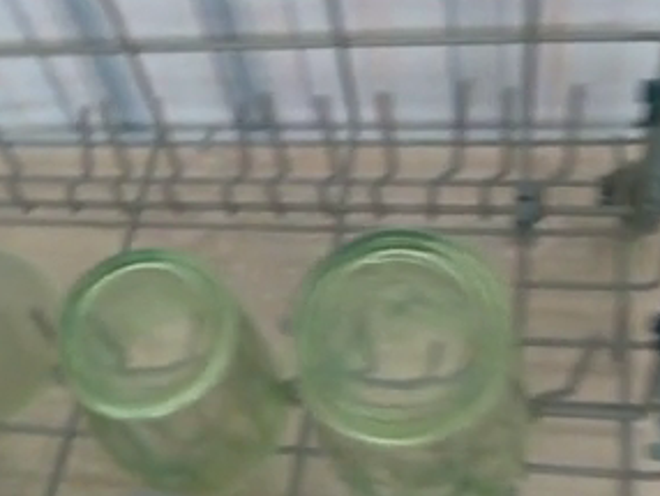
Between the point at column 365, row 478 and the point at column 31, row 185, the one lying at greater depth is the point at column 31, row 185.
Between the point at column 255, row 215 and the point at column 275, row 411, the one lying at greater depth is the point at column 255, row 215.
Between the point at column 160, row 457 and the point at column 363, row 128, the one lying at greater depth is the point at column 363, row 128.
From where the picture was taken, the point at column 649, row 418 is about 40.6 cm away.
